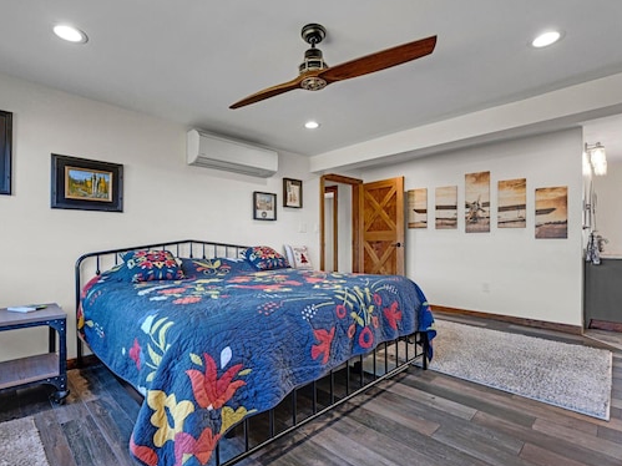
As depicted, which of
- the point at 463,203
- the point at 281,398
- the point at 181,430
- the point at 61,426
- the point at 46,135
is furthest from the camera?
the point at 463,203

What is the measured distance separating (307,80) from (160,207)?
7.51ft

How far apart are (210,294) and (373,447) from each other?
1.27 m

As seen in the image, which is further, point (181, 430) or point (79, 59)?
point (79, 59)

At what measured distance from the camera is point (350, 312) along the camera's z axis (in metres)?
2.08

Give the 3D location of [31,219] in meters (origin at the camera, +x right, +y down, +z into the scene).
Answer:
(-2.35, -0.11, 2.69)

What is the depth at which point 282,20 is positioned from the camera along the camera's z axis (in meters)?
2.00

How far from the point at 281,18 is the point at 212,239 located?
2622mm

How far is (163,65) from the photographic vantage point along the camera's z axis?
250cm

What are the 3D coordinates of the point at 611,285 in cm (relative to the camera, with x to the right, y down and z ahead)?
(347, 62, 378)

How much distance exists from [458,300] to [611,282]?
170 cm

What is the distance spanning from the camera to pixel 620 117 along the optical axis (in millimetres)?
3728

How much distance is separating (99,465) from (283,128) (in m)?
3.47

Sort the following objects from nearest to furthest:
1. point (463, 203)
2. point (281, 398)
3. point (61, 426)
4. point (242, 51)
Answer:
point (281, 398), point (61, 426), point (242, 51), point (463, 203)

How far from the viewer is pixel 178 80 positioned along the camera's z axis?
2.73m

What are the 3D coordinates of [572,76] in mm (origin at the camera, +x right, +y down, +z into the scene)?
(2176, -1299, 2736)

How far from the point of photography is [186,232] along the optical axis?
12.1 ft

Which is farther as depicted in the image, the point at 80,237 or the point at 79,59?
the point at 80,237

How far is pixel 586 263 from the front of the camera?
3914 mm

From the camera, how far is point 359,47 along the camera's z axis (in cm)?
230

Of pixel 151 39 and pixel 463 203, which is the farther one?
pixel 463 203

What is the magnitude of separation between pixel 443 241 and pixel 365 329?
129 inches

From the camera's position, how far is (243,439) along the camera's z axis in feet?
5.91
